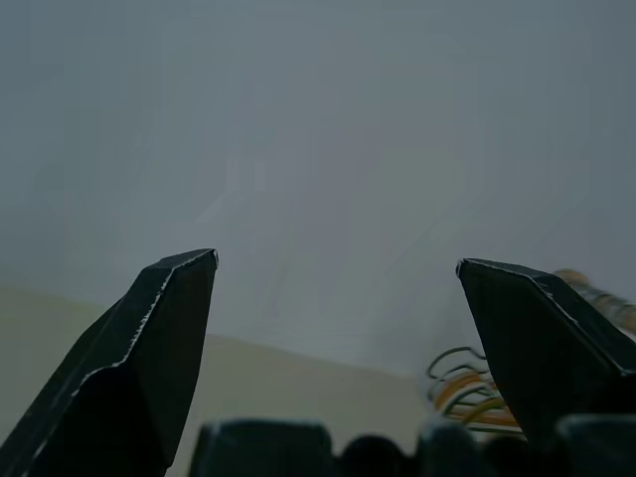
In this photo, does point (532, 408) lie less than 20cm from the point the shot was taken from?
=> Yes
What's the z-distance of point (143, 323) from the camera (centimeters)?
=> Its depth is about 6.3cm.
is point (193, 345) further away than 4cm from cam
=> Yes
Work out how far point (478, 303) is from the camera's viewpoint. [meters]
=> The camera is 0.096m from point (478, 303).
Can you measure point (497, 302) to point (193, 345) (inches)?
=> roughly 2.6in
